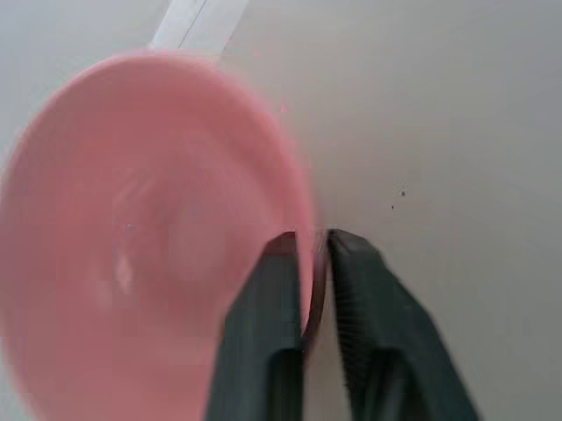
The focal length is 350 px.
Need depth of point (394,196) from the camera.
It's roughly 13.5 centimetres from the lens.
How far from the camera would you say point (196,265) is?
Somewhere near 14.0 centimetres.
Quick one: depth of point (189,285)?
It's about 14.1 centimetres away.
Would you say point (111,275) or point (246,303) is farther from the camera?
Point (111,275).
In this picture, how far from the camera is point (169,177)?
14.0 centimetres from the camera.
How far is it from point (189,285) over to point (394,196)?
Roughly 8.9 centimetres in a straight line.
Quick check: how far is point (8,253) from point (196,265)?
Best guess: 7.1 centimetres.
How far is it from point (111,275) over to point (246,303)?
My estimate is 10.6 centimetres.
